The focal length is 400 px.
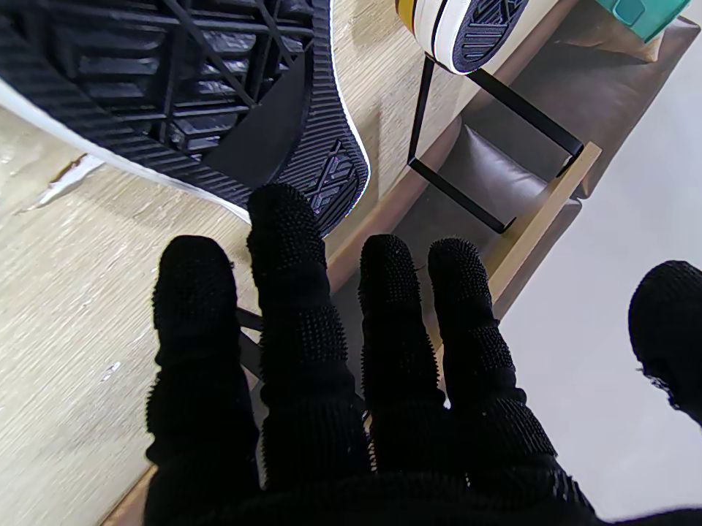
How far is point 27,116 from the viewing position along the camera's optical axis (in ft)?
0.262

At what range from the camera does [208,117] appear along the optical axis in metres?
0.105

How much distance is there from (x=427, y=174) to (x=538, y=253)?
0.595 ft

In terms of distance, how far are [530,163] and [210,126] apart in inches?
20.65

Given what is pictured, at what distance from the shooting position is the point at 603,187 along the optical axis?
1.706ft

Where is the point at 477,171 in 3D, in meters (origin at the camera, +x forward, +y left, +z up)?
(0.536, -0.176, 0.127)

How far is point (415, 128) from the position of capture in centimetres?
44.0

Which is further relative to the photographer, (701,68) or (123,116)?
(701,68)

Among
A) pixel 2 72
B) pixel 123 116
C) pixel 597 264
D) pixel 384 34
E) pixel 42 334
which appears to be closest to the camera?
pixel 2 72

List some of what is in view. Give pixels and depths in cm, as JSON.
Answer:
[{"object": "ribbed black sole", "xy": [208, 109], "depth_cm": 10.4}]

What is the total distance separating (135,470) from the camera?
449mm

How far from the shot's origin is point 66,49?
0.238 feet

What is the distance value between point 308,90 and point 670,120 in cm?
64.7

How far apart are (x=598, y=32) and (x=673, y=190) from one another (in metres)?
0.273

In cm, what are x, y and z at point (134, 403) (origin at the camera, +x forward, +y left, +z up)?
(33.1, 16.8, -11.0)

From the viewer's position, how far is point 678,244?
0.494m

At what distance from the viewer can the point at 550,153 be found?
1.756 ft

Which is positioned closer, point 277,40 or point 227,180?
point 277,40
